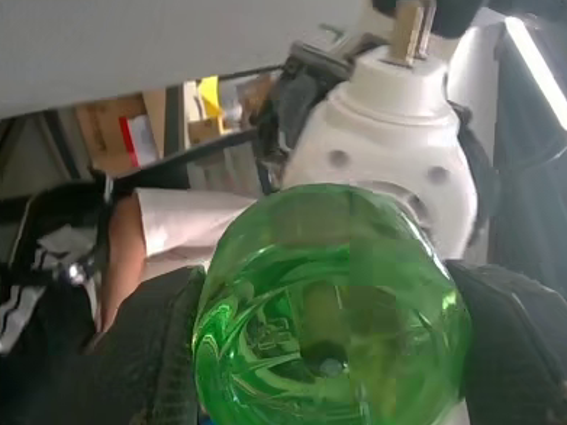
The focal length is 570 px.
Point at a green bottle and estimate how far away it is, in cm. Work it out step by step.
Position in the image: (332, 332)
Edge pixels: (200, 306), (464, 352)
Size in the image = √((464 − 200)² + (352 − 306)²) = 268 px
Actual size ≈ 4.0 cm
Depth = focal length × actual size ÷ size in the image = 570 × 4.0 ÷ 268 = 8.5 cm
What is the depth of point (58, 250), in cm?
96.6
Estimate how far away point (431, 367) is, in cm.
8.4
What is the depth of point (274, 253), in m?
0.09
